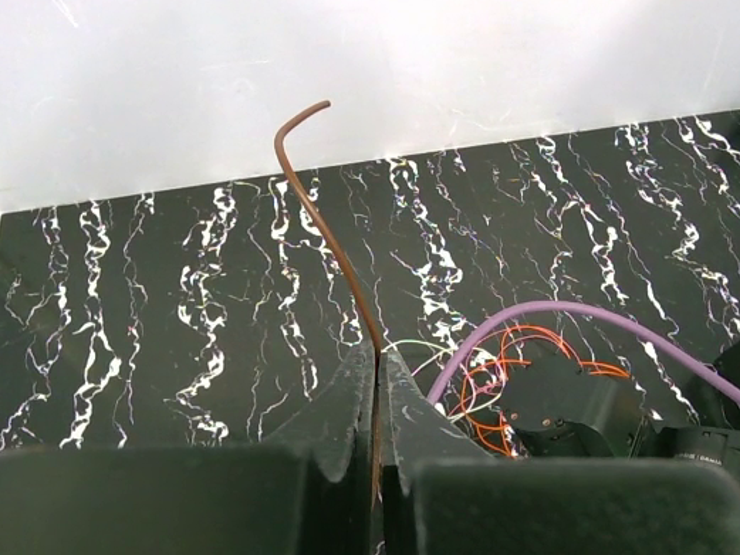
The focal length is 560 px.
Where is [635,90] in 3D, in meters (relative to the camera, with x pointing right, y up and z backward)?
(0.369, 0.261, -0.759)

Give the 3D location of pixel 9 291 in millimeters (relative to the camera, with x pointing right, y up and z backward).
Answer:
(-411, -16, -638)

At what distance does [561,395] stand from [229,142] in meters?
0.52

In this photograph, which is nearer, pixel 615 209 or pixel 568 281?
pixel 568 281

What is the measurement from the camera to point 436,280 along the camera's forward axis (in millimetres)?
653

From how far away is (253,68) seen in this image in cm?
60.7

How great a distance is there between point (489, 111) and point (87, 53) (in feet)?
1.55

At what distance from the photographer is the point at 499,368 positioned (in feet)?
1.93

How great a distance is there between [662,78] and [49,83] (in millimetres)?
754

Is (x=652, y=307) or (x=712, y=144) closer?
(x=652, y=307)

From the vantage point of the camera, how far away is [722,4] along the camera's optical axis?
2.189 ft

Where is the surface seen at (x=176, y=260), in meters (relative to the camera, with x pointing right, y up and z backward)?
(-0.229, 0.020, -0.665)

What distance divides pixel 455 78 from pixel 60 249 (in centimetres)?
51.9

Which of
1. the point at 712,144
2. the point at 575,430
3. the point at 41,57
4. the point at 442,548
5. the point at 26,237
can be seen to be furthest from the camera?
the point at 712,144

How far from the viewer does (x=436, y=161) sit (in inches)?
29.98

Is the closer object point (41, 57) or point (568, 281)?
point (41, 57)

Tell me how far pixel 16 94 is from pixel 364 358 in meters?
0.61

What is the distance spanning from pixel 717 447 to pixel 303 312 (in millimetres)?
425

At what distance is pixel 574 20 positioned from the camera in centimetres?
64.1

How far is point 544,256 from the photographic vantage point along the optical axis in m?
0.67

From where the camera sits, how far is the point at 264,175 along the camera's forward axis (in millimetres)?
743

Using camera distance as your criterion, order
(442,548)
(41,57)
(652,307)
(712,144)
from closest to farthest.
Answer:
(442,548) → (41,57) → (652,307) → (712,144)

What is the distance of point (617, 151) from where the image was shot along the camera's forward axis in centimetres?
77.9
